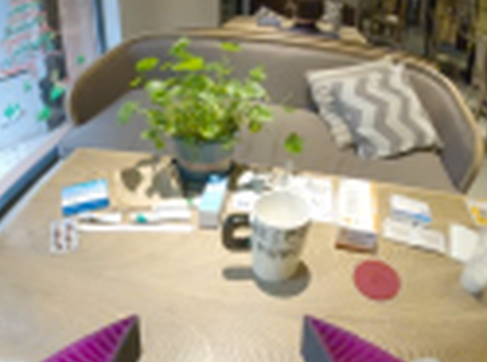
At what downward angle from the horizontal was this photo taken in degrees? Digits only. 35
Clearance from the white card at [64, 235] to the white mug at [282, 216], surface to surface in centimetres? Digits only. 28.6
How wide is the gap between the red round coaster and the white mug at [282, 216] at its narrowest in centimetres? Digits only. 11.2
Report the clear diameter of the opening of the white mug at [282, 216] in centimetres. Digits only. 8.3
